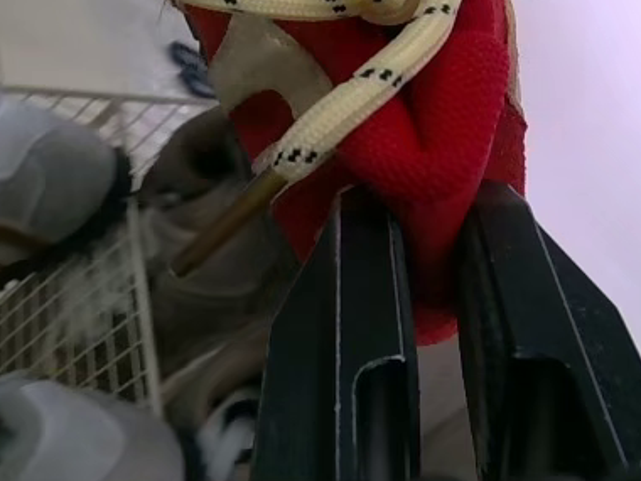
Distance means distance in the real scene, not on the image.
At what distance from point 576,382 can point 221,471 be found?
0.555 ft

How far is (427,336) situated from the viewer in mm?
93

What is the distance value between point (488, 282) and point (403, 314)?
0.01m

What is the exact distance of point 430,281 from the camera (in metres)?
0.09

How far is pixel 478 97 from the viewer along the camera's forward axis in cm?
7.6

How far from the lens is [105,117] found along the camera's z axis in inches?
13.18

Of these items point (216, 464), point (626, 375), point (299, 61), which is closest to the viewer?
point (626, 375)

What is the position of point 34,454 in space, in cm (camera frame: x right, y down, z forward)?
(-6.9, 5.1, 16.7)

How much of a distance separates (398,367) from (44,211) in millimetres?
233

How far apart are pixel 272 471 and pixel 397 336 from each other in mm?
17

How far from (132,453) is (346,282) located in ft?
0.45

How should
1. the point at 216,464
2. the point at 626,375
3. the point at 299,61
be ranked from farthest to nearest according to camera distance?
the point at 216,464, the point at 299,61, the point at 626,375

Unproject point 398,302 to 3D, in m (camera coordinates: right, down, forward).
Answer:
(0.008, 0.006, 0.068)

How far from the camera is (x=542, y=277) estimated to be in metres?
0.07

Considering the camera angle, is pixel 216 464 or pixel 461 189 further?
pixel 216 464

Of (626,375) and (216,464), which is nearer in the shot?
(626,375)

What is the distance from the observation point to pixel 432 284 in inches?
3.35

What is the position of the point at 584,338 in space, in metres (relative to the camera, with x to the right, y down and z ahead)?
(0.026, 0.010, 0.064)

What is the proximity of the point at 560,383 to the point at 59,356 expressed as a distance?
28.6 centimetres

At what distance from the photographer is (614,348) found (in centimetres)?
6.3

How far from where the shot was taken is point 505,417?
0.222 feet

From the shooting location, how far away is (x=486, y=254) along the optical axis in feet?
0.24

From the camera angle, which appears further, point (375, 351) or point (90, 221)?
point (90, 221)
